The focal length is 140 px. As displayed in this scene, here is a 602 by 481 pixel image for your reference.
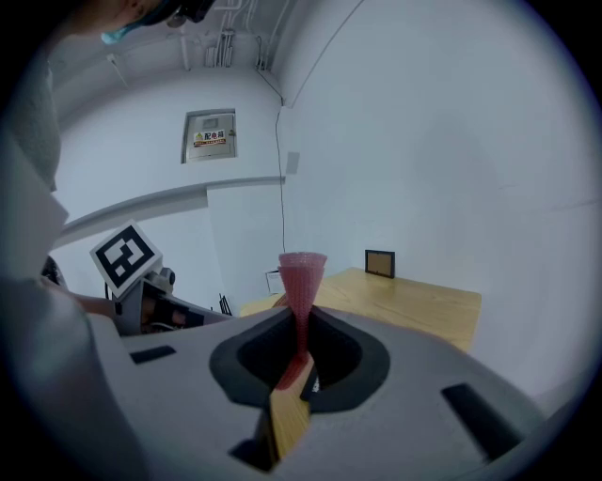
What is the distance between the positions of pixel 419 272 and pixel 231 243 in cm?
117.7

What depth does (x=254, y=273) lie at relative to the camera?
112.5 centimetres

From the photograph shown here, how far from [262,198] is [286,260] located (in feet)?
3.792

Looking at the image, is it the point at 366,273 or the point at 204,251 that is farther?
the point at 204,251

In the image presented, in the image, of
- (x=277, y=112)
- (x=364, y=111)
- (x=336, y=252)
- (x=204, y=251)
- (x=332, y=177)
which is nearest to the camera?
(x=364, y=111)

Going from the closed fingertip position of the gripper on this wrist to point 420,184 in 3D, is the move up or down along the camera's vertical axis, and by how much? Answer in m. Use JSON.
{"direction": "up", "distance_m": 0.226}

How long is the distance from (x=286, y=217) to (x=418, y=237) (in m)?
1.001

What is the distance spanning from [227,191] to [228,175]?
129 millimetres

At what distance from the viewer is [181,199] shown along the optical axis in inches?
37.87

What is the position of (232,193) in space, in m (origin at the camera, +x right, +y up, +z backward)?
(-0.560, 0.354, -1.064)

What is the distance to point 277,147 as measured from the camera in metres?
1.159

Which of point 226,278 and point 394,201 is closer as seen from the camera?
point 394,201

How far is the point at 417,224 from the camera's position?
413 millimetres

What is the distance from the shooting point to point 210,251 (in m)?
1.046

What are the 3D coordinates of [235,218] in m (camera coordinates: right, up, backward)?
(-0.530, 0.145, -1.076)

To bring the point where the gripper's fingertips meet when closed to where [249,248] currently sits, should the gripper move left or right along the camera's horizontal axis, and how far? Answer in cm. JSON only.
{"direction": "left", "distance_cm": 41.6}

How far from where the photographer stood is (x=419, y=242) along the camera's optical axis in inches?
16.22

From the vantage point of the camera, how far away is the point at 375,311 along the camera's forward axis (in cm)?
34.8

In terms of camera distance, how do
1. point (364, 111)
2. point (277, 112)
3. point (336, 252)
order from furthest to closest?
point (277, 112)
point (336, 252)
point (364, 111)

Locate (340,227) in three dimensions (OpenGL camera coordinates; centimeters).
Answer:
(22.3, 5.0, -80.1)

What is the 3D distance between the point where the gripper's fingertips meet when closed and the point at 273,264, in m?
1.121

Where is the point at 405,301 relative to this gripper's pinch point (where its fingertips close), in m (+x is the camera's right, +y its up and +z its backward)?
(0.323, -0.143, -0.244)

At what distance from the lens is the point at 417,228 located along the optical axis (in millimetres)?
415

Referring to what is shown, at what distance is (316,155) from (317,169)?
99 millimetres

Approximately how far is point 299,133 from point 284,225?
2.611 feet

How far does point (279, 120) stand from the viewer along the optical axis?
1.143 m

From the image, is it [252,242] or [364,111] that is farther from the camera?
[252,242]
